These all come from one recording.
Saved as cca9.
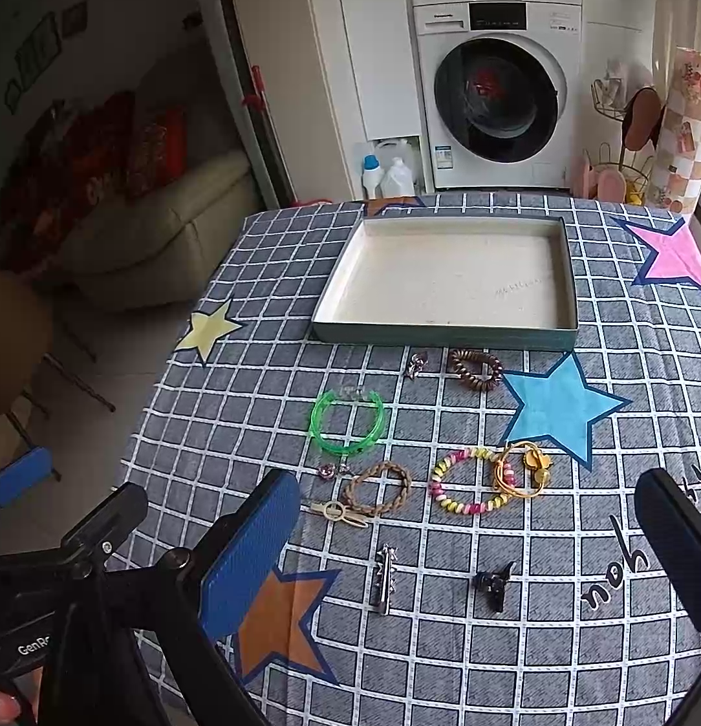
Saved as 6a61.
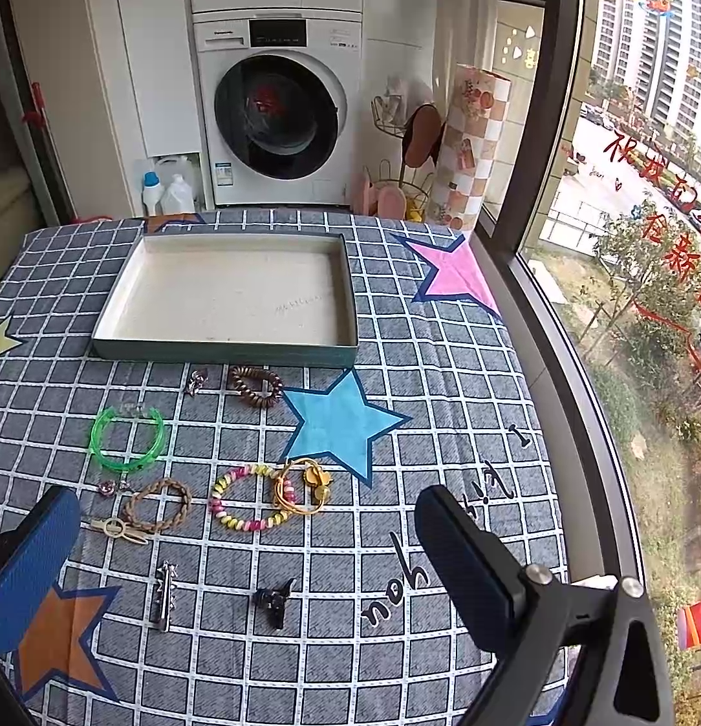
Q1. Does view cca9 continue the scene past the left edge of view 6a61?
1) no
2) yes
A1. 2)

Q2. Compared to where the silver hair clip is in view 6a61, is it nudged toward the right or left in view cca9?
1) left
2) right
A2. 2)

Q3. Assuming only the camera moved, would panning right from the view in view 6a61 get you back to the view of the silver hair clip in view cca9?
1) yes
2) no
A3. 2)

